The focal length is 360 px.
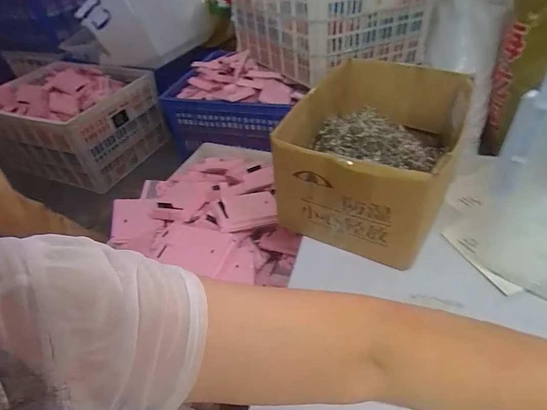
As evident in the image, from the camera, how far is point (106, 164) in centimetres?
186.7

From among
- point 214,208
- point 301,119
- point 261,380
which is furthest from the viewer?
point 214,208

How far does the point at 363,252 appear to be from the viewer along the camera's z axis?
54.3 cm

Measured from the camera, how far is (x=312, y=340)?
25.6 cm

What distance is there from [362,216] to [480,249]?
0.207 metres

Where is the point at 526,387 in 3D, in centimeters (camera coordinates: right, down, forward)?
(18.5, 13.3, 26.0)

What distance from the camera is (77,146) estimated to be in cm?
169.8

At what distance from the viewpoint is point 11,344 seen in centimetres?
16.6

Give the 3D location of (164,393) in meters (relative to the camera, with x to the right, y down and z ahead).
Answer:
(-0.065, 0.113, 0.212)

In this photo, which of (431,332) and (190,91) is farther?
(190,91)

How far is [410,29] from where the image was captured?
1516 millimetres

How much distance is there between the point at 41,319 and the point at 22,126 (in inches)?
77.94

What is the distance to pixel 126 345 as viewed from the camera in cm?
18.8

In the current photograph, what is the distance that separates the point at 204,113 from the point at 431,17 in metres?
1.079

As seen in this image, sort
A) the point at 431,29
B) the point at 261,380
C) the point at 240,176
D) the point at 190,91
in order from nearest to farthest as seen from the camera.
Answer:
the point at 261,380 → the point at 240,176 → the point at 431,29 → the point at 190,91

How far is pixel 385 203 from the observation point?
455 millimetres

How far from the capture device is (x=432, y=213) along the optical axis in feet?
1.468

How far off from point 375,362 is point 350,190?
24.3 centimetres

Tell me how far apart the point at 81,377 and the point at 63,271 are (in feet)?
0.175

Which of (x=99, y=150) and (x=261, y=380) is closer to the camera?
(x=261, y=380)

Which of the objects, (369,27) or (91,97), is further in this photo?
(91,97)

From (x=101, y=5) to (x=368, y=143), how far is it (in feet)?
6.287

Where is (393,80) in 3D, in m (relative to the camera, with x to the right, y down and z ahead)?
(0.216, -0.224, 0.638)
